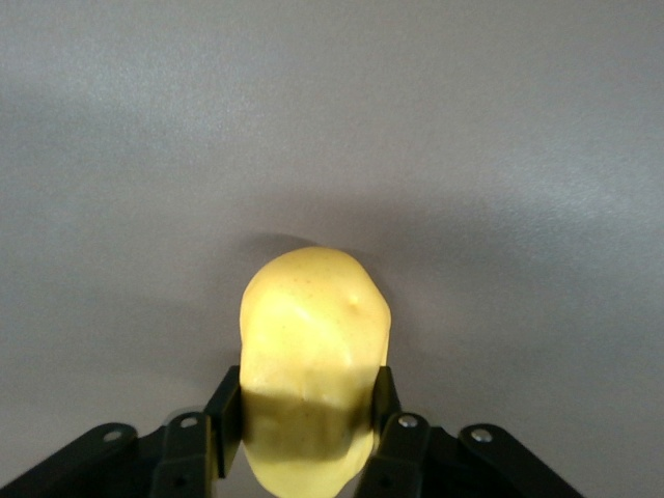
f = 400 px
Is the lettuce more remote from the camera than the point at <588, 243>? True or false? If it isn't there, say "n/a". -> n/a
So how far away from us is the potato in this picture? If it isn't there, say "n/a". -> 132mm.
